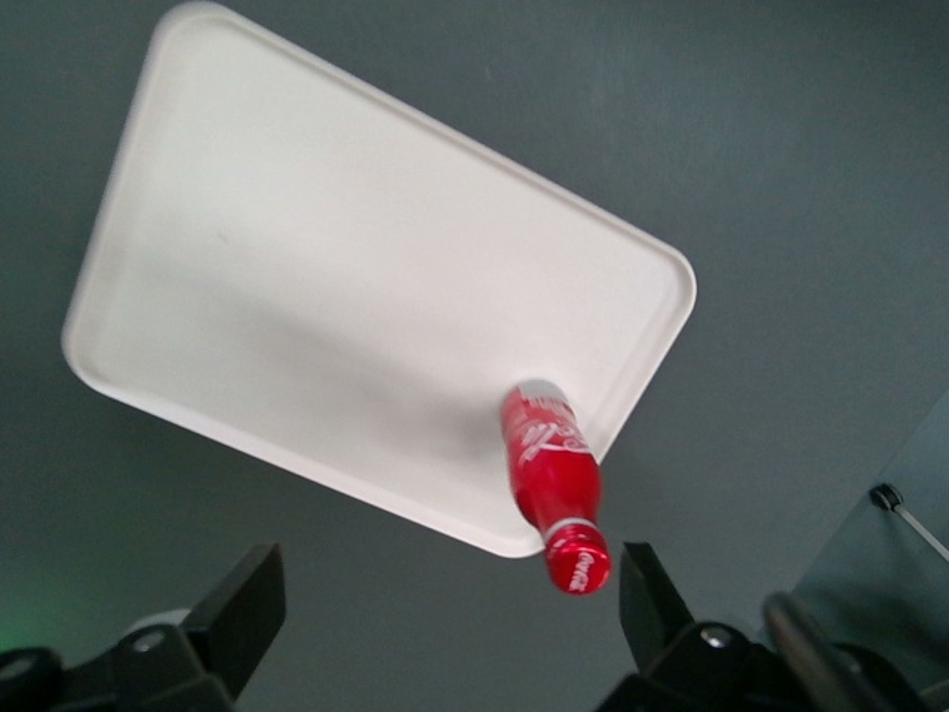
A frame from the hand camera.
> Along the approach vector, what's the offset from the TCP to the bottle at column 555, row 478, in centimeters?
11
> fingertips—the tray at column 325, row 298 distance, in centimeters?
23
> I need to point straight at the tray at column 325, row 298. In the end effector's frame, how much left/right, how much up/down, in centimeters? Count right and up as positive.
-9, 6
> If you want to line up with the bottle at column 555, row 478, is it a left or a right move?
right
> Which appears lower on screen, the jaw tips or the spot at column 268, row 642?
the spot at column 268, row 642
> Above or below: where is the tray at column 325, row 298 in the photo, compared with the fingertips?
above
